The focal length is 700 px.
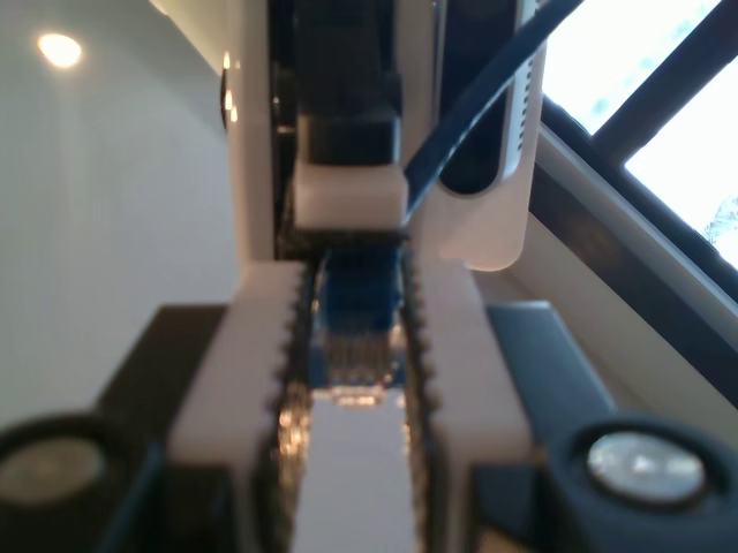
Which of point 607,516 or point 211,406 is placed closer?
point 607,516

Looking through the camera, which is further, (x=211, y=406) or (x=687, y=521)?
(x=211, y=406)

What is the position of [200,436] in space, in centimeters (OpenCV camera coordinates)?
(-1.8, 1.7, 7.6)

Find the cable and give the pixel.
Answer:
(352, 312)

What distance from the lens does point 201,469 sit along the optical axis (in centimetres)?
7.4

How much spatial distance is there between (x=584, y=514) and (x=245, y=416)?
38mm

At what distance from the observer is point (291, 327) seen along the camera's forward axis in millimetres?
98

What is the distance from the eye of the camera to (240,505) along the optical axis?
2.85 inches

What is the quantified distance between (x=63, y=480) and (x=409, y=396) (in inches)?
1.70

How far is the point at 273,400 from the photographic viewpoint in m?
0.08

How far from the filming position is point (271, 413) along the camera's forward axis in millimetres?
79

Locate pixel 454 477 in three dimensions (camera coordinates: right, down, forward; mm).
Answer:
(9, 21, 75)

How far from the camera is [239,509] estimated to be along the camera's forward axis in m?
0.07

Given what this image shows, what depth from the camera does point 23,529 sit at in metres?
0.06

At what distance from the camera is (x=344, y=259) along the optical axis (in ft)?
0.41

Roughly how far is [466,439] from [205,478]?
2.8 centimetres
